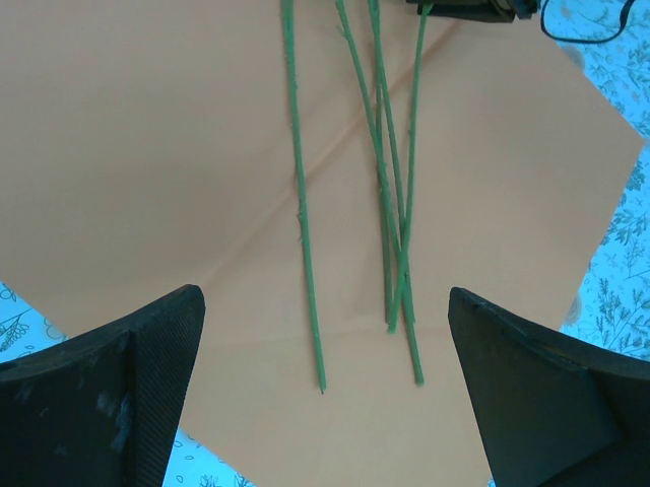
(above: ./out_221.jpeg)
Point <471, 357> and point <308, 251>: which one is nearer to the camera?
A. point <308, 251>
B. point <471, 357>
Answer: B
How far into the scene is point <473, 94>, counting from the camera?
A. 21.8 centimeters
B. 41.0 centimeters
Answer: B
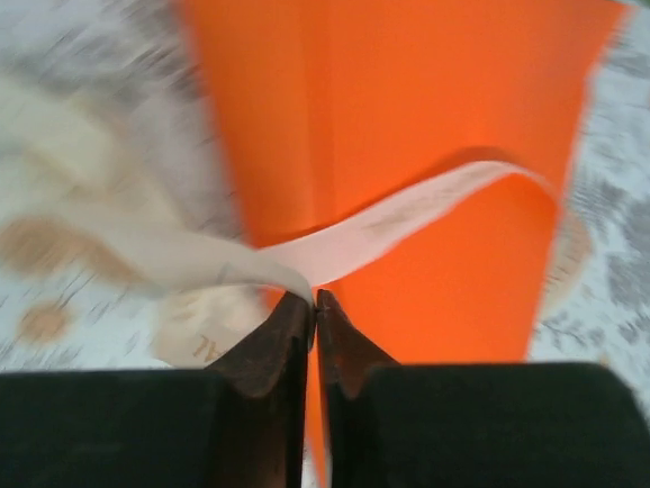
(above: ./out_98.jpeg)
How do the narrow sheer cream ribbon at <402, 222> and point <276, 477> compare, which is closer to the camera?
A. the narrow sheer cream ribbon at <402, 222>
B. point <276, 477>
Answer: B
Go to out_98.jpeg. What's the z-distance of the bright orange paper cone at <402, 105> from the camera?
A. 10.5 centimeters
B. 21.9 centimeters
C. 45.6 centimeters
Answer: B
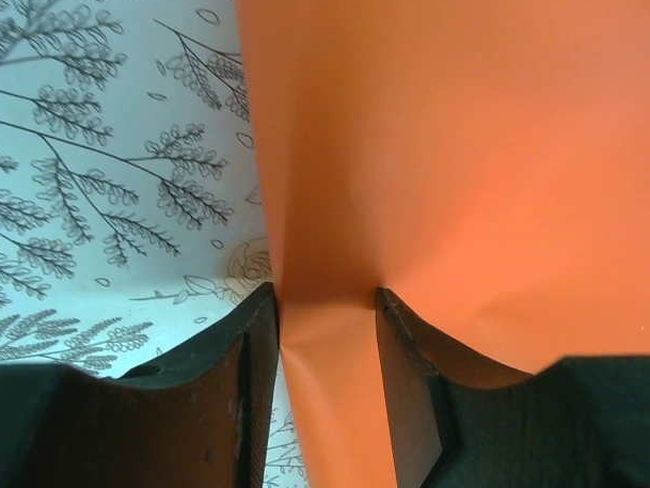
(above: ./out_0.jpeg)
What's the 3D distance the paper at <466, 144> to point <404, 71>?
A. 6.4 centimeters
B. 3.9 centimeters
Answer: B
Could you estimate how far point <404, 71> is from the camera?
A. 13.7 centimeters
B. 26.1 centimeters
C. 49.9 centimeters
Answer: A
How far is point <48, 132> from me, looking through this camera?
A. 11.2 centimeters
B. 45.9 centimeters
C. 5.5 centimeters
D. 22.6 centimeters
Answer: A
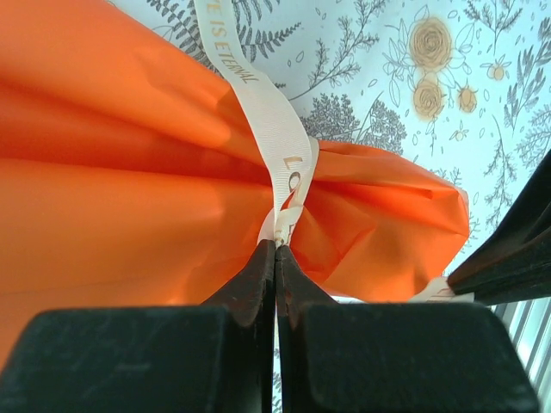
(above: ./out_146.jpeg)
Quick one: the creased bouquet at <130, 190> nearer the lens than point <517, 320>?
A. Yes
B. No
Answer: A
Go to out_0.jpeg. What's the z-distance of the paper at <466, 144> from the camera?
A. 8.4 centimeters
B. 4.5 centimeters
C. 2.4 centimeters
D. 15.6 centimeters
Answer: D
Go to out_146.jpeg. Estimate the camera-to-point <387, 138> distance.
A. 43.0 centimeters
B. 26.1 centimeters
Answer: B
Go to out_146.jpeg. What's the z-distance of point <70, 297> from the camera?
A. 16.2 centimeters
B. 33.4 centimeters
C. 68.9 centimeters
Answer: A
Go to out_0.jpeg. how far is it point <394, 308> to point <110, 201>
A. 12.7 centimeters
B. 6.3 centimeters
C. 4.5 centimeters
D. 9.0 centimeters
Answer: D
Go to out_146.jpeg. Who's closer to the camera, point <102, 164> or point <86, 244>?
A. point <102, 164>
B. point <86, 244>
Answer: B
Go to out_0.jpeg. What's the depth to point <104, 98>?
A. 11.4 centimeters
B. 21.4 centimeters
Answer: A
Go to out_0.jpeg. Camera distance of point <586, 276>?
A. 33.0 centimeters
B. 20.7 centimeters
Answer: B
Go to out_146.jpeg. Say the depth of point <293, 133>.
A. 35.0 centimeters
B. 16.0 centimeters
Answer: B
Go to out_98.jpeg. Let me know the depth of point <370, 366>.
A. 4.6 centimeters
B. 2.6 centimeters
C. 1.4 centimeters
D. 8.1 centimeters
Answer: D
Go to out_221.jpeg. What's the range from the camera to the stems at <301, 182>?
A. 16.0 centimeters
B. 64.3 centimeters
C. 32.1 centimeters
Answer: C
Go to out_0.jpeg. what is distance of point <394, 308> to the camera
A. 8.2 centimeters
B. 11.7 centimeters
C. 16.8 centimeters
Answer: B
